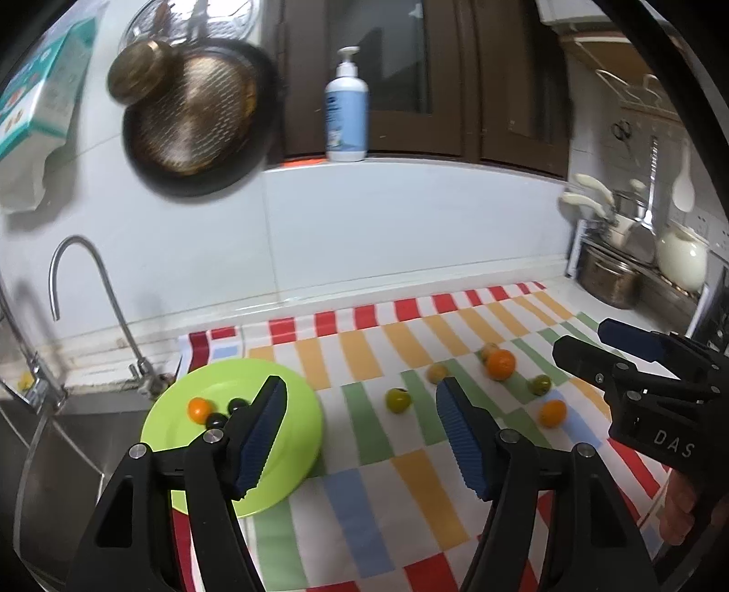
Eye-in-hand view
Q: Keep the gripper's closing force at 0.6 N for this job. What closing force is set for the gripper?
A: 0.6 N
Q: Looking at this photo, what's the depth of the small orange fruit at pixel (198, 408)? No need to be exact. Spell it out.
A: two hundred sixty millimetres
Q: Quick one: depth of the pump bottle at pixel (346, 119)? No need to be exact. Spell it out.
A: three hundred twenty-six millimetres
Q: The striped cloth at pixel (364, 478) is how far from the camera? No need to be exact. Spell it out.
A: two hundred twenty-nine millimetres
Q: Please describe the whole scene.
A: This is a kitchen counter covered with a colourful striped and checked cloth, with a green plate and several small round fruits on it. A sink with curved taps is on the left, pans hang on the wall above, and a rack of pots and utensils stands on the right. Black gripper parts reach in from the bottom and right edges.
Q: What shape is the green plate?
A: Round
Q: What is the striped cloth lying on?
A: The kitchen counter
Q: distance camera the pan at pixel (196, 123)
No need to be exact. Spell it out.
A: two hundred twenty-nine millimetres
